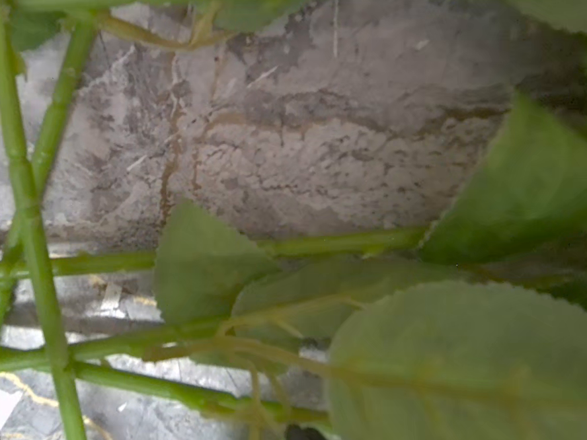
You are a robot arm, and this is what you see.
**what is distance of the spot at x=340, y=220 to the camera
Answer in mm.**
Roughly 131 millimetres.

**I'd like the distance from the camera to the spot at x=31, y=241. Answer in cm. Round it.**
Approximately 9 centimetres.

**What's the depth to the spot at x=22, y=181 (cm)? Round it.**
9 centimetres from the camera.

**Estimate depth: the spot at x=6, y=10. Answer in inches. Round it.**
The camera is 3 inches from the spot at x=6, y=10.

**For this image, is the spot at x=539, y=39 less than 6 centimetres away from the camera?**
no

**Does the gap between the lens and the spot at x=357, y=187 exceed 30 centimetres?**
no

